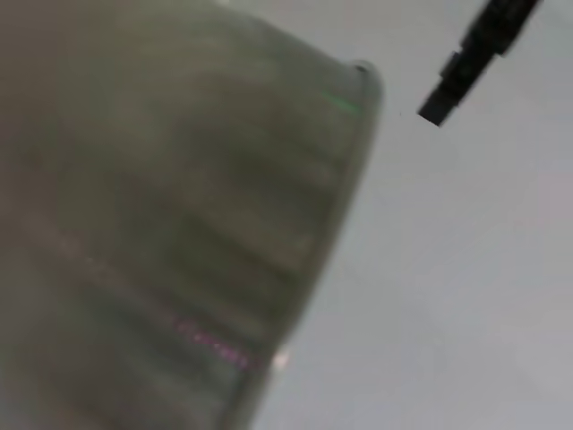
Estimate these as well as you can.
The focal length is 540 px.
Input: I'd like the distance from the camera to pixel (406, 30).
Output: About 38.7 centimeters from the camera.
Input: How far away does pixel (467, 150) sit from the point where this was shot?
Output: About 38.3 centimeters from the camera.
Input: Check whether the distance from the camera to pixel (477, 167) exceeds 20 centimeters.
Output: Yes
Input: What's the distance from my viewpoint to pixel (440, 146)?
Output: The depth is 38.6 centimeters.
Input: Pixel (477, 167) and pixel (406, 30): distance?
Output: Close to 10.9 centimeters.
